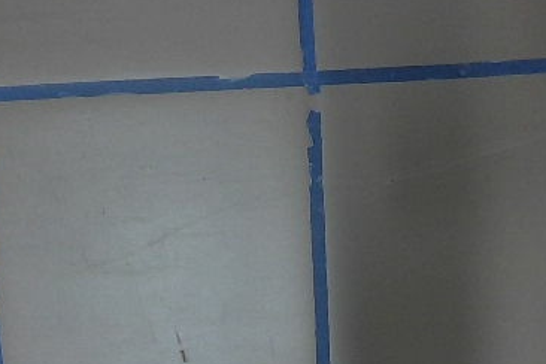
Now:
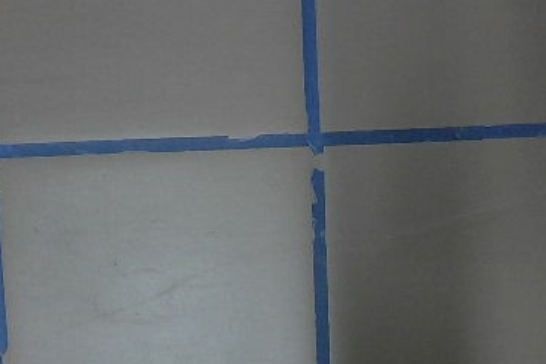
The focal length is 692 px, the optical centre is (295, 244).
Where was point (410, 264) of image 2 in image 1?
[412, 210]
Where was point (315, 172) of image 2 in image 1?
[311, 113]
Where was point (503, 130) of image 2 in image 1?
[511, 66]
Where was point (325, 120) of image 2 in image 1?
[321, 57]
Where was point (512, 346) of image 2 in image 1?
[518, 295]
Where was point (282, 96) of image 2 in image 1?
[275, 31]
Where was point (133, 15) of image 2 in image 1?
out of view
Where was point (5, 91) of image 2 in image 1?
out of view
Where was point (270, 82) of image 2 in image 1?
[262, 17]
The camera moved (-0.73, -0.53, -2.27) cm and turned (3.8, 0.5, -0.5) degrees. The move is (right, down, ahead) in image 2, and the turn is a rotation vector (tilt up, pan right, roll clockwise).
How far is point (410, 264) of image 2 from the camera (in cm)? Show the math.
In image 1: (412, 210)
Lens distortion: small
Without the rotation = (412, 210) rotated by (-3.8, -0.5, 0.5) degrees = (406, 257)
Shift in y = 257 - 264 = -7 px, too small to triangulate
Depth ≈ 51.5 cm
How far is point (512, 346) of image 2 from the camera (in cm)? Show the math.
In image 1: (518, 295)
Lens distortion: small
Without the rotation = (518, 295) rotated by (-3.8, -0.5, 0.5) degrees = (512, 343)
Shift in y = 343 - 346 = -3 px, too small to triangulate
Depth ≈ 52.0 cm
